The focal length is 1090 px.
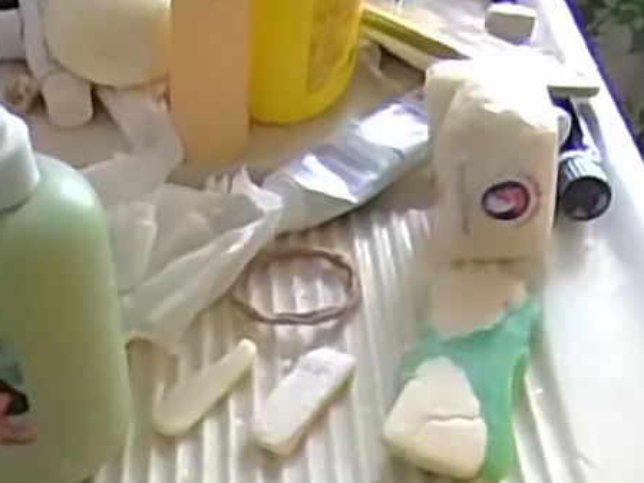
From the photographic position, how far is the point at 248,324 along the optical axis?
1.612 feet

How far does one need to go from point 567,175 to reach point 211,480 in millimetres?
243

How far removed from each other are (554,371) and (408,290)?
0.074 m

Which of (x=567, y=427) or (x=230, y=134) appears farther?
(x=230, y=134)

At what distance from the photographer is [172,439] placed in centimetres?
44.3

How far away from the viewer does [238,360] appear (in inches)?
18.63

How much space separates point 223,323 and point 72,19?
7.44 inches

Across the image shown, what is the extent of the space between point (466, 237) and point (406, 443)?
13.4 centimetres

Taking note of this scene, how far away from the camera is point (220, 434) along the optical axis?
1.455 ft

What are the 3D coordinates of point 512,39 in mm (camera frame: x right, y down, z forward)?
(116, -123, 669)

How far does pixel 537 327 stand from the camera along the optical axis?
0.488 m

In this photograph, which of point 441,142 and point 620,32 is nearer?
point 441,142

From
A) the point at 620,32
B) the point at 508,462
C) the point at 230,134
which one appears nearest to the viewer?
the point at 508,462

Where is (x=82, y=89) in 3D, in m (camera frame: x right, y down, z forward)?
(-0.125, -0.080, 0.568)

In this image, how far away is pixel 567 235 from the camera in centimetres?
54.3

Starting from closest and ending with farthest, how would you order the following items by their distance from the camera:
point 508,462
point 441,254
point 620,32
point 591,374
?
point 508,462
point 591,374
point 441,254
point 620,32

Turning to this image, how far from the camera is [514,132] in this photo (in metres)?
0.493

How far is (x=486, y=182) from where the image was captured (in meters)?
0.506

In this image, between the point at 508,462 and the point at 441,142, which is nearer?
the point at 508,462

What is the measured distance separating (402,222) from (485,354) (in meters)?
0.119

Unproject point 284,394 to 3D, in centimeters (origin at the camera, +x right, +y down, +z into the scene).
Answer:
(-1.6, 6.4, 45.9)

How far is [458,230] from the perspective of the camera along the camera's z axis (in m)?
0.526

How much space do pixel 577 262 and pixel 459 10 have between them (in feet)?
0.812
